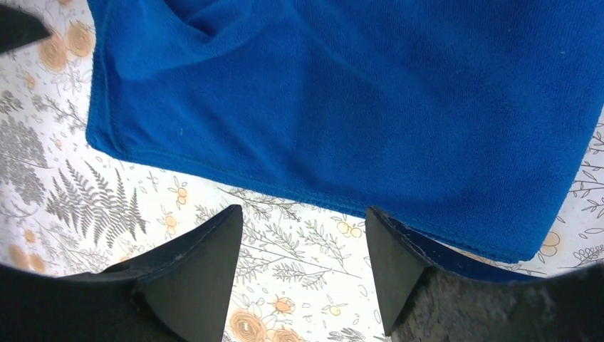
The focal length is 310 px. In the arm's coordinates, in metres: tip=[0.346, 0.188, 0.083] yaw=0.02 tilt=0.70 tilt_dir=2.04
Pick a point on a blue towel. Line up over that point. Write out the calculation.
Blue towel: at (407, 106)
Spot straight below the gripper: (338, 175)
Offset right in the image ≈ 0.042 m
Offset up in the image ≈ 0.046 m
Image right, in the arm's axes = (cos(yaw), sin(yaw)) = (cos(0.02), sin(0.02)) = (1.000, 0.020)
Image up, in the arm's axes = (-sin(yaw), cos(yaw)) = (-0.020, 1.000)
Move = offset right × image right + offset up × image up = 0.042 × (1.000, 0.020) + 0.046 × (-0.020, 1.000) = (0.041, 0.047) m
Target = tip + move = (0.346, 0.188) + (0.041, 0.047) = (0.387, 0.235) m
Length of the move = √(0.041² + 0.047²) = 0.062 m
Lined up before moving (within 0.02 m)? 0.062 ≥ 0.02, so no
